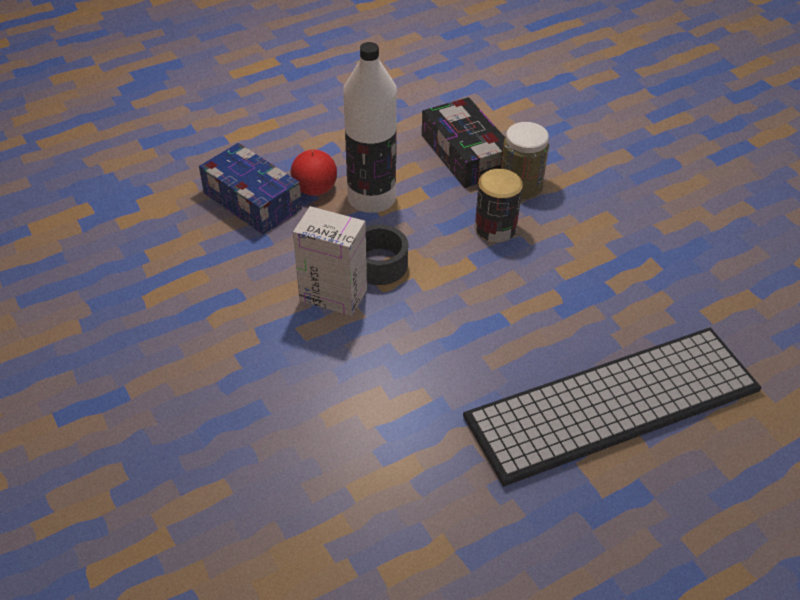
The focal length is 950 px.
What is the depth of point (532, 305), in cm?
155.3
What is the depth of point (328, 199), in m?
1.726
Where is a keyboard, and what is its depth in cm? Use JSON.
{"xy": [608, 405], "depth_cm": 139.6}
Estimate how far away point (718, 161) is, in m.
1.810
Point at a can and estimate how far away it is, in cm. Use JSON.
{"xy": [498, 205], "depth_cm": 158.6}
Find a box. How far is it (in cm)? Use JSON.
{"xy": [463, 139], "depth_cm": 175.0}
